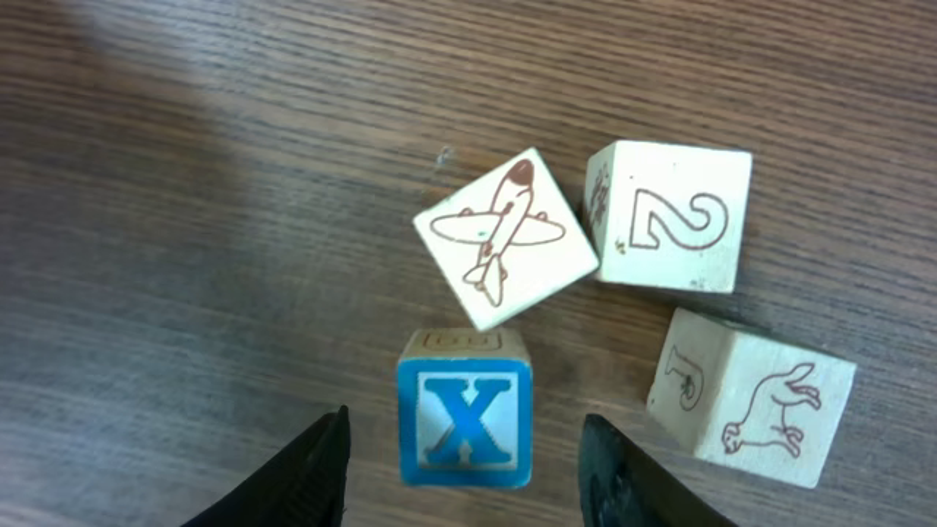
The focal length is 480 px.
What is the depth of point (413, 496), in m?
0.139
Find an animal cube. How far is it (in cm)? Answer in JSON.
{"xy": [750, 393], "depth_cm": 10.2}
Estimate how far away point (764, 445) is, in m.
0.103
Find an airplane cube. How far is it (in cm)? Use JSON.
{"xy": [502, 234], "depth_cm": 10.1}
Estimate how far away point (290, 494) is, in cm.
6.5
